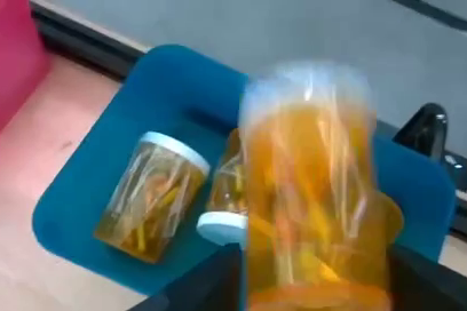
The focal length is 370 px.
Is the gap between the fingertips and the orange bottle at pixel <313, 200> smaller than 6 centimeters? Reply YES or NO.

YES

